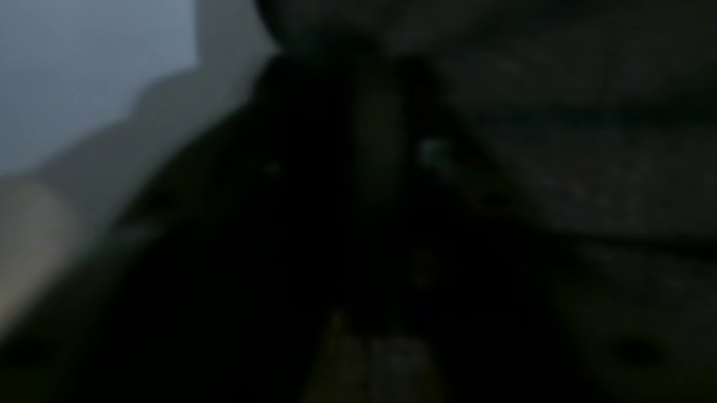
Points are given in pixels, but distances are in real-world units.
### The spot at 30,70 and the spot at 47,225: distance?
around 28 mm

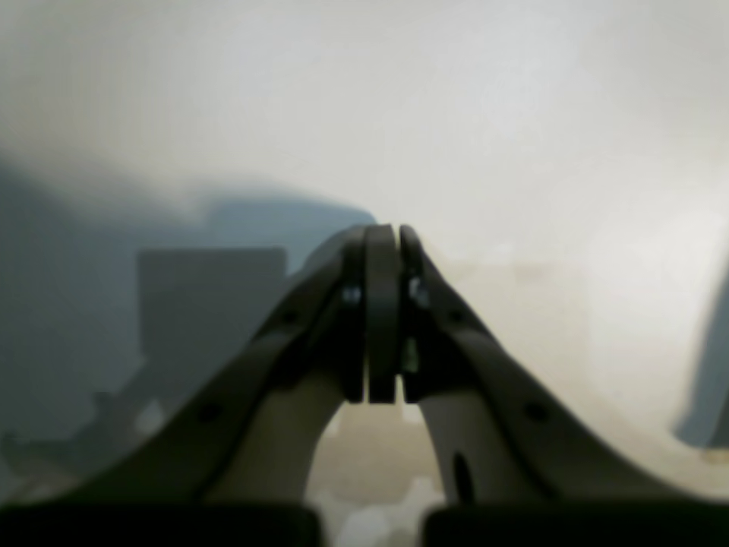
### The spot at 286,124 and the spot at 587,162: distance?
around 87 mm

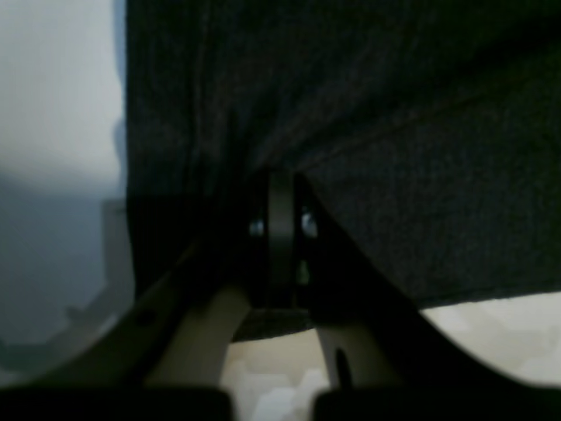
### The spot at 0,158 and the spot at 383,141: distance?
around 139 mm

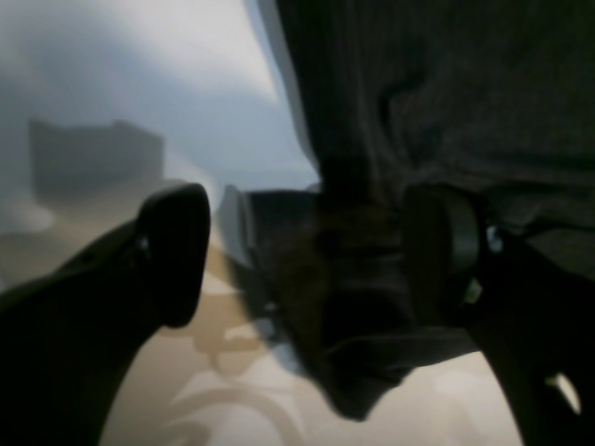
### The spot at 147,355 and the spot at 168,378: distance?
around 17 mm

